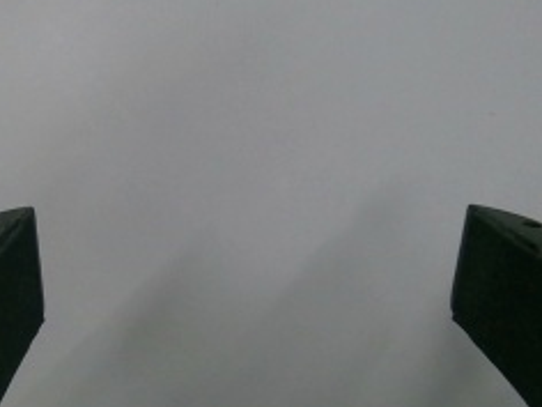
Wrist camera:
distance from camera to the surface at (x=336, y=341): 5 inches
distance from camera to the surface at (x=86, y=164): 6 inches
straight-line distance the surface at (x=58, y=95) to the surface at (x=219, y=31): 2 inches
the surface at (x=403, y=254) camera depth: 5 inches
